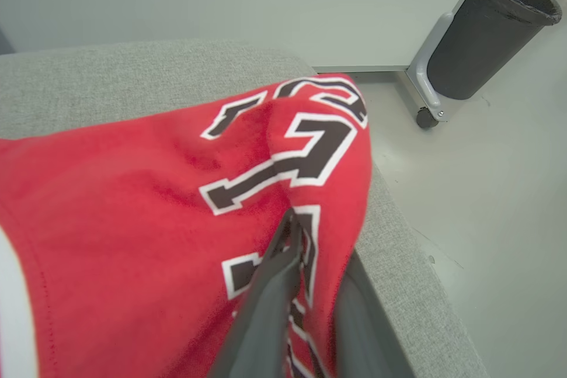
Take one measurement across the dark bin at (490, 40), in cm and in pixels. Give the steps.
True size ≈ 18.4 cm
Opposite edges: (461, 6), (508, 60)
Size in pixels = √((508 - 461)² + (60 - 6)²) = 72 px
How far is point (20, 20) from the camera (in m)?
0.464
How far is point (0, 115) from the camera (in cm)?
18.7
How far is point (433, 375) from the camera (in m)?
0.176
